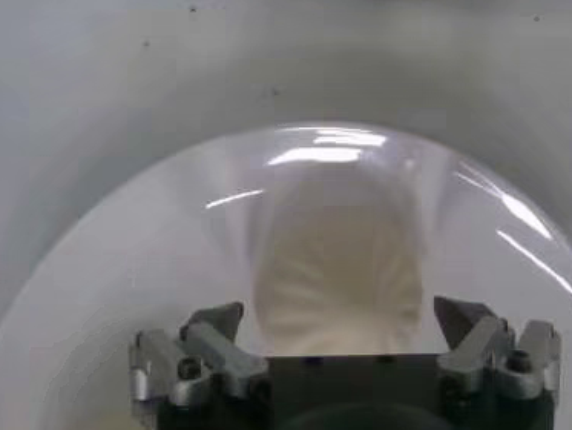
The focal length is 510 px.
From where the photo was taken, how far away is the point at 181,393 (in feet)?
0.476

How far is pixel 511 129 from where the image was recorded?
10.65 inches

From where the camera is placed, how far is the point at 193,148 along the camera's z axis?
239 millimetres

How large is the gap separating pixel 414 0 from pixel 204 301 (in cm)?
19.6

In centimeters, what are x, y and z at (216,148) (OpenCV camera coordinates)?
(-3.2, -3.1, 23.9)

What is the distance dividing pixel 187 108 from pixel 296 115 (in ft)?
0.185

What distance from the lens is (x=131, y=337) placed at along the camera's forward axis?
0.833 feet

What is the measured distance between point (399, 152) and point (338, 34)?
0.076 m

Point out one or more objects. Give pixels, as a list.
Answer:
- bun (339, 272)

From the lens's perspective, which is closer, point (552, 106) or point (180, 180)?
point (180, 180)

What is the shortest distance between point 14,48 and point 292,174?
0.154m

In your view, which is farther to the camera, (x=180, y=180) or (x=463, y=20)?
(x=463, y=20)

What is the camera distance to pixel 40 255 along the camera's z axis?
0.853 ft

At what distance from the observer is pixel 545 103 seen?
0.272 metres

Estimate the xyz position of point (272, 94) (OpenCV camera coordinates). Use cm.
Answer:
(-0.7, -6.3, 26.6)

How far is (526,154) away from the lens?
0.887ft

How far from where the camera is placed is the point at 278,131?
24.0 cm
